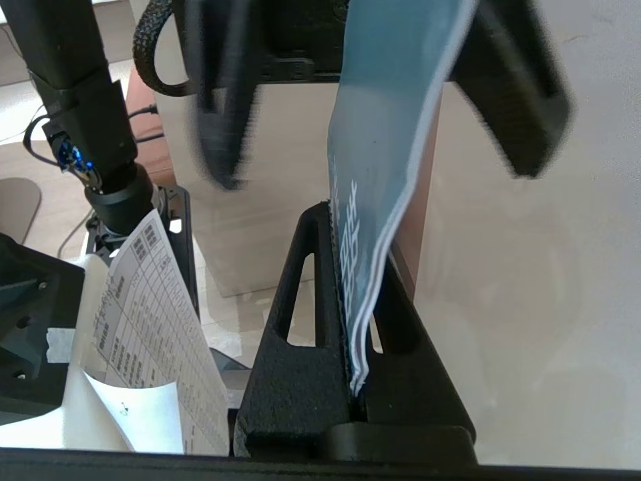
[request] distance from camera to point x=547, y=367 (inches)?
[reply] Around 15.5 inches.
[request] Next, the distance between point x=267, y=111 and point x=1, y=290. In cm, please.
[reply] Somewhere around 49.3 centimetres.
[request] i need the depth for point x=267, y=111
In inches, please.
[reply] Depth: 28.5 inches.
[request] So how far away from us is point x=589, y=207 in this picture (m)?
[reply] About 0.296 metres.
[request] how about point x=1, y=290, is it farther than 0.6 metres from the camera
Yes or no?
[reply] no
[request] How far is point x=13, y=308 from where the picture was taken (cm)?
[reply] 33.2 centimetres from the camera.
